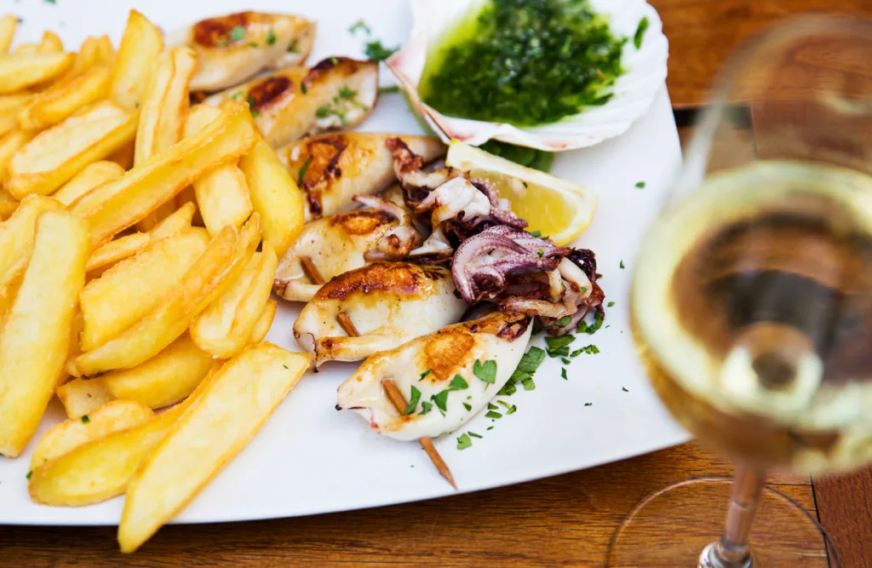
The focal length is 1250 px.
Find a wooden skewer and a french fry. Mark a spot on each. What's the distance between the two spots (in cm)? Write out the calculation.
Wooden skewer: pixel (396, 398), depth: about 43.1 cm
French fry: pixel (202, 425), depth: about 41.6 cm
Offset in the image plane: about 6.5 cm
Depth offset = 43.1 - 41.6 = 1.5 cm
Distance = sqrt(offset in the image plane^2 + depth offset^2) = sqrt(6.5^2 + 1.5^2) = 6.7 cm
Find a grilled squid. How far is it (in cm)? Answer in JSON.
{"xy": [438, 376], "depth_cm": 42.9}
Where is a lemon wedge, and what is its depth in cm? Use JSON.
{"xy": [531, 192], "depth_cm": 49.3}
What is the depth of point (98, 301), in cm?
43.2
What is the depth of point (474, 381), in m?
0.43
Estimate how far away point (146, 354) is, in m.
0.43
